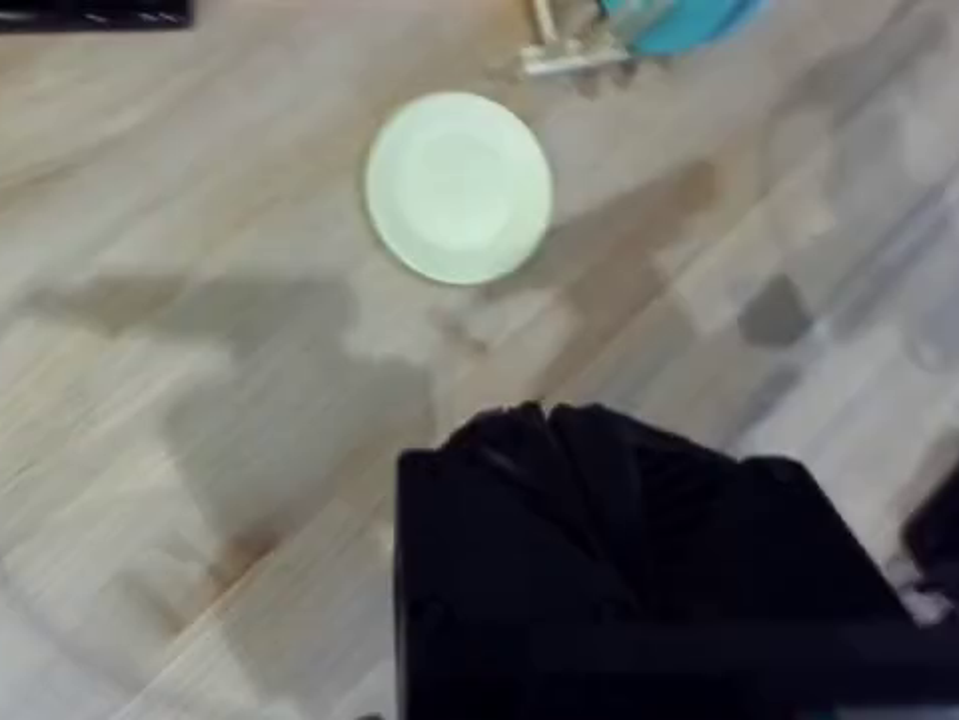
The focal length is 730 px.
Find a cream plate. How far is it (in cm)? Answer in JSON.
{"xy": [460, 185], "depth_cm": 43.6}
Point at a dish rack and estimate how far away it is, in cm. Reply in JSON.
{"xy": [570, 55], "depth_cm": 44.3}
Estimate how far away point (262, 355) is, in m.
0.408
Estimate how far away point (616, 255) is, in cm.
46.1
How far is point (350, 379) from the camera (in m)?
0.419
